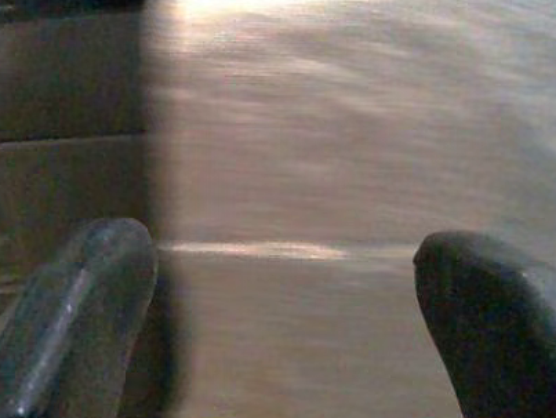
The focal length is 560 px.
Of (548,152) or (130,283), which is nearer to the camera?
(130,283)

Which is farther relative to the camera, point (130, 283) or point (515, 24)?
point (515, 24)

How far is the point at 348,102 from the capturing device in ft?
0.830

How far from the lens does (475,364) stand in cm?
8.4

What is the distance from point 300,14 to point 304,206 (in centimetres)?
8.6

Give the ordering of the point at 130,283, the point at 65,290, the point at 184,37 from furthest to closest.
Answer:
1. the point at 184,37
2. the point at 130,283
3. the point at 65,290

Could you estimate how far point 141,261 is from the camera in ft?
0.310

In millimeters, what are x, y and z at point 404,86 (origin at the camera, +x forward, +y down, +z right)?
(252, -55, 57)

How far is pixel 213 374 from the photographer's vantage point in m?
0.283

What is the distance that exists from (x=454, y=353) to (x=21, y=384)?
66 mm

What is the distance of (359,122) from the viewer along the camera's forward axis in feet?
0.835

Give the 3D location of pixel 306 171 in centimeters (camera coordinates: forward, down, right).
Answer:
(25.8, -1.7, 1.4)

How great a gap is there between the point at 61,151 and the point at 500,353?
23.9 cm

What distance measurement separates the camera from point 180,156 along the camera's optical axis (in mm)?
254

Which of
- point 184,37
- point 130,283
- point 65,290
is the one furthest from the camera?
point 184,37

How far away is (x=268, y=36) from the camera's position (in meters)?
0.243

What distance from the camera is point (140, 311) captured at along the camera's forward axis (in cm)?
9.7

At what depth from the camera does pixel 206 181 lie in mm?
258

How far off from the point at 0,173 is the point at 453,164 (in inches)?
8.69

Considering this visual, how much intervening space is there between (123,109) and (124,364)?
191 millimetres

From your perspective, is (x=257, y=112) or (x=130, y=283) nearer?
(x=130, y=283)

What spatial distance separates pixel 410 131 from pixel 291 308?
10.0 cm

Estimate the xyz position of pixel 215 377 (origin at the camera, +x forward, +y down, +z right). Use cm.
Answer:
(28.3, 8.6, -3.1)
